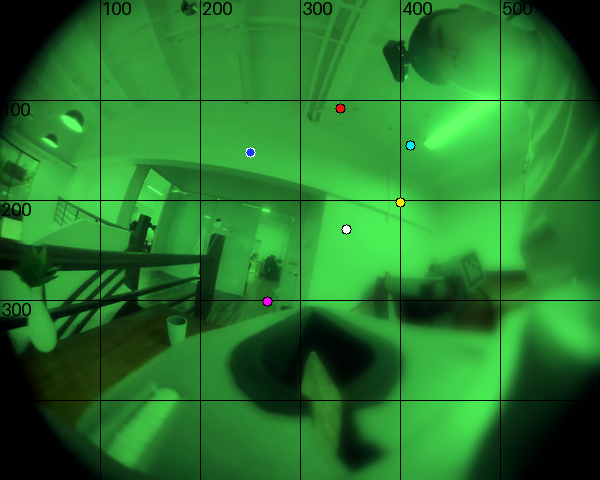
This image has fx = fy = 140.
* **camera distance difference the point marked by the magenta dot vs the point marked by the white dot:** 1.41 m
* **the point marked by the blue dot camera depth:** 1.75 m
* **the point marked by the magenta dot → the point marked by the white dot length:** 2.74 m
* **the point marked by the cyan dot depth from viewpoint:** 1.94 m
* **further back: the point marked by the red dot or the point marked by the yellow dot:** The point marked by the yellow dot
